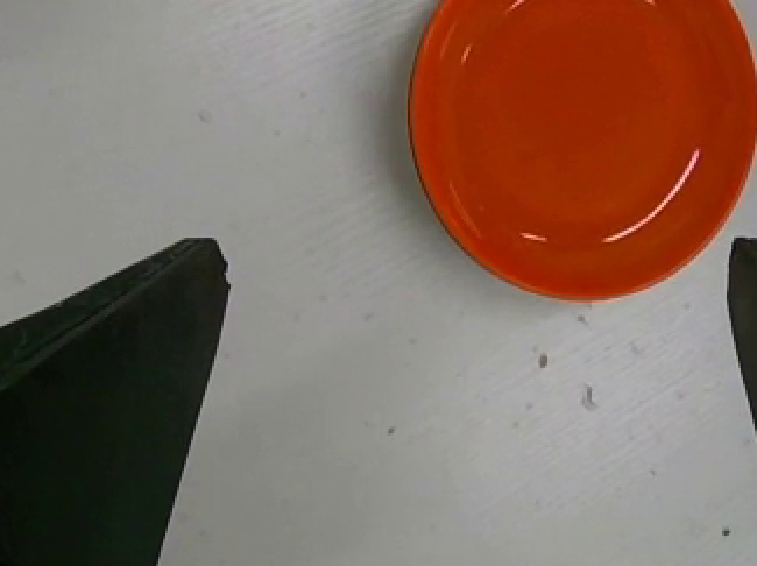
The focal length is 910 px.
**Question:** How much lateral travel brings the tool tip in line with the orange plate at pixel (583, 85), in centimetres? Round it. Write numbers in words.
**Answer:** four centimetres right

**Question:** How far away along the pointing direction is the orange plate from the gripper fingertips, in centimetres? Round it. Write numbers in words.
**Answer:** eighteen centimetres

